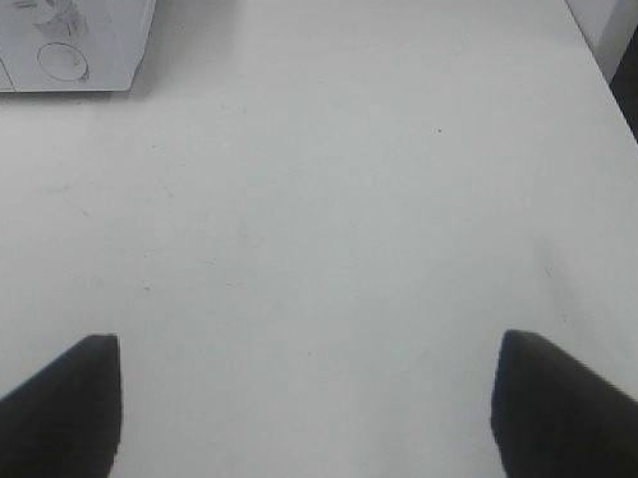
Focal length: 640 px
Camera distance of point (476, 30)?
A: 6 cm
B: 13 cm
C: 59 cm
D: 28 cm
C
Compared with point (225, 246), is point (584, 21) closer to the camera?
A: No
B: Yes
A
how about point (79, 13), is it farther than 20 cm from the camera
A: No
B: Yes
B
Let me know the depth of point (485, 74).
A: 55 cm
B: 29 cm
A
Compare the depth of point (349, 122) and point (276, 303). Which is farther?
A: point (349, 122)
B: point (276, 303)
A
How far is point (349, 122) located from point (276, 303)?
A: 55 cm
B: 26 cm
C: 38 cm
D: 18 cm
D
